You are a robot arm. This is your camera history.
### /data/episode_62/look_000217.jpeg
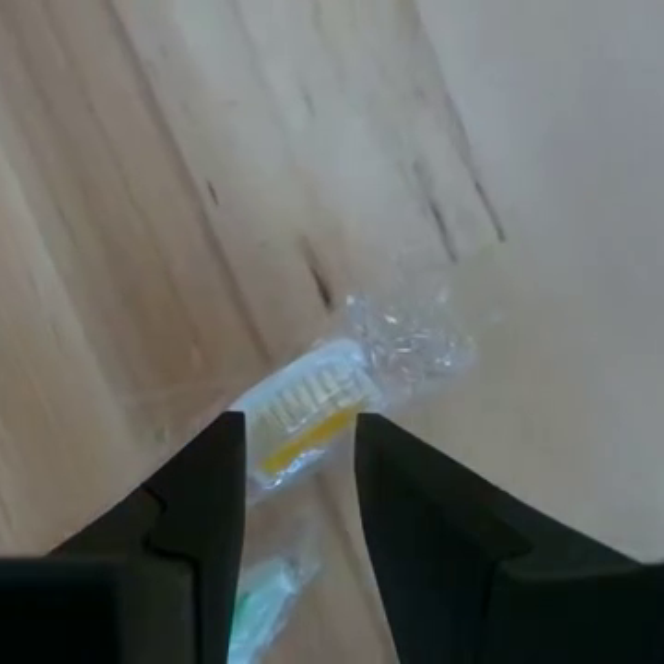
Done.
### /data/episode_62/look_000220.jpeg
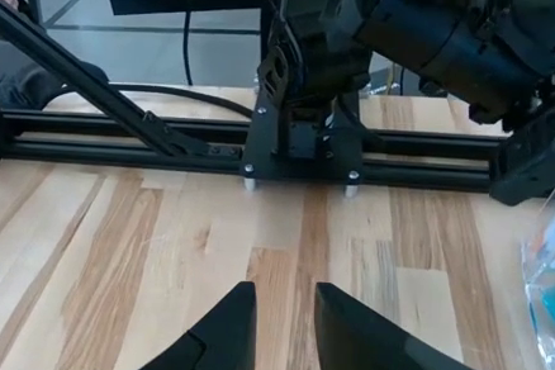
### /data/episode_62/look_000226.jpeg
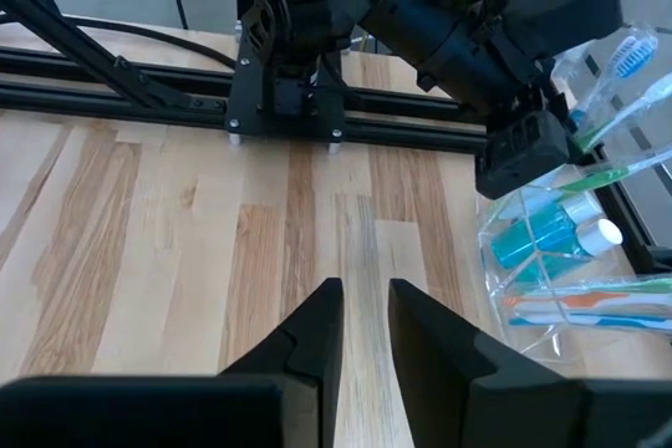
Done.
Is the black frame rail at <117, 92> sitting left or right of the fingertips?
left
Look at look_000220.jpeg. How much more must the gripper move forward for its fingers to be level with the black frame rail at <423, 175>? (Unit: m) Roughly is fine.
around 0.32 metres
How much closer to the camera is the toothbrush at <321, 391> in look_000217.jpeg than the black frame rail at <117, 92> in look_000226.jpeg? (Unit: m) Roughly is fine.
0.28 metres
